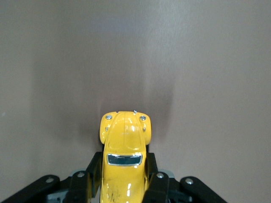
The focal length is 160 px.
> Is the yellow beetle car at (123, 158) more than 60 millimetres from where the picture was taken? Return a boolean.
True
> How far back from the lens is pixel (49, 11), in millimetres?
Looks like 157 millimetres.
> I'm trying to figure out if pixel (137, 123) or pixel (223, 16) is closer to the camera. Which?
Going with pixel (137, 123).
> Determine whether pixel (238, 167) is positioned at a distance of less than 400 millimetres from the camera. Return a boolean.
True
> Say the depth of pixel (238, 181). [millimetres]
About 180 millimetres.
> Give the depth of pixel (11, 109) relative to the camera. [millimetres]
Maybe 161 millimetres.
